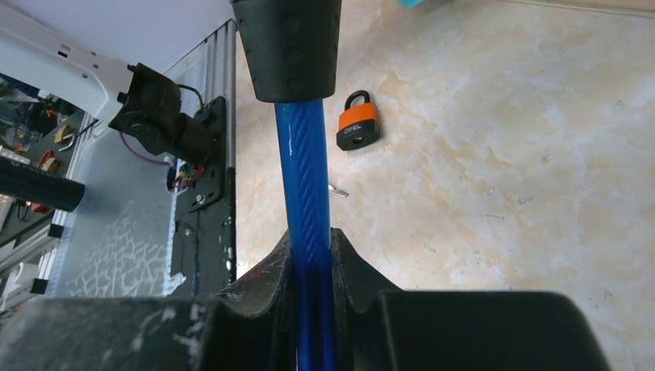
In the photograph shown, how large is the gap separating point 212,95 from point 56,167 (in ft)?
2.230

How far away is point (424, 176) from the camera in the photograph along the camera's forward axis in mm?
311

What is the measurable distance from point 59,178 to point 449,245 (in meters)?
0.813

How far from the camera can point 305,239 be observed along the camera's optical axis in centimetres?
9.7

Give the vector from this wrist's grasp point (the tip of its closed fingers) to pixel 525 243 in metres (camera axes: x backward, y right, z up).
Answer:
(-0.097, 0.151, -0.021)

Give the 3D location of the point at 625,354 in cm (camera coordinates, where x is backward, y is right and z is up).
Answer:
(-19.7, 17.7, -9.9)

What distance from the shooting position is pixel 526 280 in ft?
0.777

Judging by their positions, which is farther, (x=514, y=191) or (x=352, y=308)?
(x=514, y=191)

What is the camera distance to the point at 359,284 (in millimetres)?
84

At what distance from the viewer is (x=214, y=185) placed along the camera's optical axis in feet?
1.544

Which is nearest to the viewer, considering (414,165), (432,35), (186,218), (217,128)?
(414,165)

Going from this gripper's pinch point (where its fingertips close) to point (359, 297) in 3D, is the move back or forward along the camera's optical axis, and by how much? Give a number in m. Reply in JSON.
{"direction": "back", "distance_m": 0.076}

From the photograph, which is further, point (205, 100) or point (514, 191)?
point (205, 100)

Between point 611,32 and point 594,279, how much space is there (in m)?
0.200

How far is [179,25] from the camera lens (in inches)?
26.00

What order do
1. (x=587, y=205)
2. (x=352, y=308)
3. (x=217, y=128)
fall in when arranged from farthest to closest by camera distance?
(x=217, y=128), (x=587, y=205), (x=352, y=308)

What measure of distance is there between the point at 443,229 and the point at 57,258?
0.785m

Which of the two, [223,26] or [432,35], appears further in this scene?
[223,26]

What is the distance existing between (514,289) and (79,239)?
2.510 feet

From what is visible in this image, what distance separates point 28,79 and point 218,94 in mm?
265

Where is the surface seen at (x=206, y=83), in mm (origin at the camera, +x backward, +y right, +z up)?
(-618, -225, 193)

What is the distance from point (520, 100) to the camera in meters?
0.288

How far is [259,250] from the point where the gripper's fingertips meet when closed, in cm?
26.1

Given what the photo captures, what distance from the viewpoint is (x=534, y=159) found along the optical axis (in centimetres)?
26.4

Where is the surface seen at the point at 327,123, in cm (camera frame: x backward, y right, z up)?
(-40.8, 0.0, 7.9)

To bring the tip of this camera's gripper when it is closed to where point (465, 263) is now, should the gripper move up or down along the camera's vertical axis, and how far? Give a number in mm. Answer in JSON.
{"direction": "down", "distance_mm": 40}

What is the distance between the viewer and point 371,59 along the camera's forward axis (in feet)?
1.338
